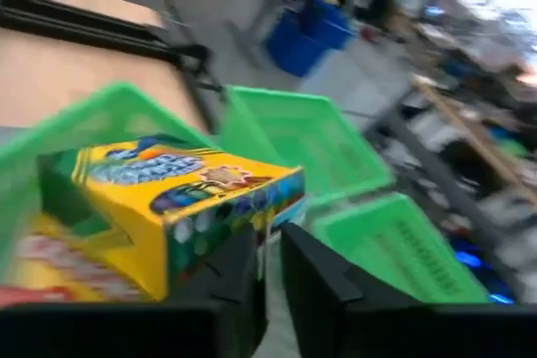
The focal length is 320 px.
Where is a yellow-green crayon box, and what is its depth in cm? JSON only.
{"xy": [155, 190], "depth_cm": 10.7}
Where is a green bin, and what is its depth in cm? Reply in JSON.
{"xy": [383, 234], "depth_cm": 31.7}
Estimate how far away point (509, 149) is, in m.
2.055
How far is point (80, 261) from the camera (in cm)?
11.5
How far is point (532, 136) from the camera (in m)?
2.098
